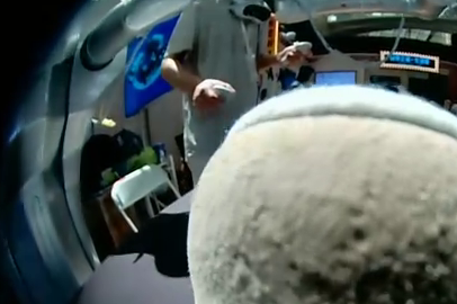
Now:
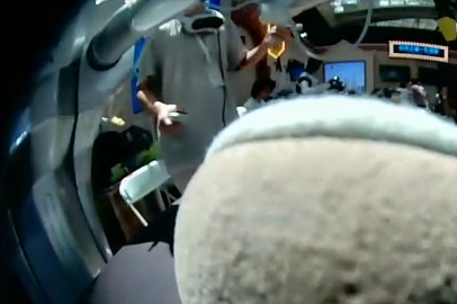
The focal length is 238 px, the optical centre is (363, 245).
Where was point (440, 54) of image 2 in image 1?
[431, 65]
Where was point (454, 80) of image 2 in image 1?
[444, 91]
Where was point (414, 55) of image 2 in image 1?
[405, 66]
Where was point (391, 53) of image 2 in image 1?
[382, 63]
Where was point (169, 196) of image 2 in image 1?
[158, 203]
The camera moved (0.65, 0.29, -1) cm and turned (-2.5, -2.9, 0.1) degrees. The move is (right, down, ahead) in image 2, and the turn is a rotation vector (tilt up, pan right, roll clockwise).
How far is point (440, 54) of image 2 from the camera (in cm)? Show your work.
In image 1: (431, 65)
Lens distortion: too large to triangulate
Estimated depth ≈ 454.6 cm
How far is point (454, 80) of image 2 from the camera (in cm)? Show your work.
In image 1: (444, 91)
Lens distortion: too large to triangulate
Estimated depth ≈ 467.9 cm
